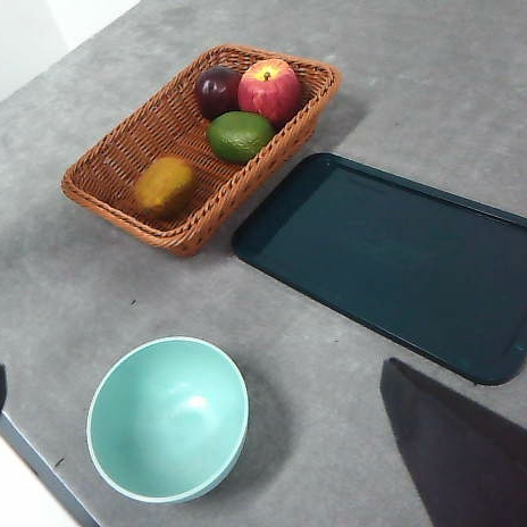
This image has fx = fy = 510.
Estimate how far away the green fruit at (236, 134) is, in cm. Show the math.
Real size: about 5.8 cm
Edges: (217, 154), (256, 115)
Apparent size = sqrt((256 - 217)^2 + (154 - 115)^2) = 55 px
Distance = focal length * real size / apparent size = 510 * 5.8 / 55 = 53.8 cm
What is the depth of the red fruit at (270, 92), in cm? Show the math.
Real size: about 6.3 cm
Edges: (260, 113), (286, 62)
Apparent size = sqrt((286 - 260)^2 + (113 - 62)^2) = 57 px
Distance = focal length * real size / apparent size = 510 * 6.3 / 57 = 56.4 cm
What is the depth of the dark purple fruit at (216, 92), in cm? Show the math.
Real size: about 5.0 cm
Edges: (195, 92), (236, 92)
Apparent size = 236 - 195 = 41 px
Distance = focal length * real size / apparent size = 510 * 5.0 / 41 = 62.2 cm
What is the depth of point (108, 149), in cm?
58.0
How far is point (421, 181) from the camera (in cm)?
51.1
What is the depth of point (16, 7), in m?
1.381
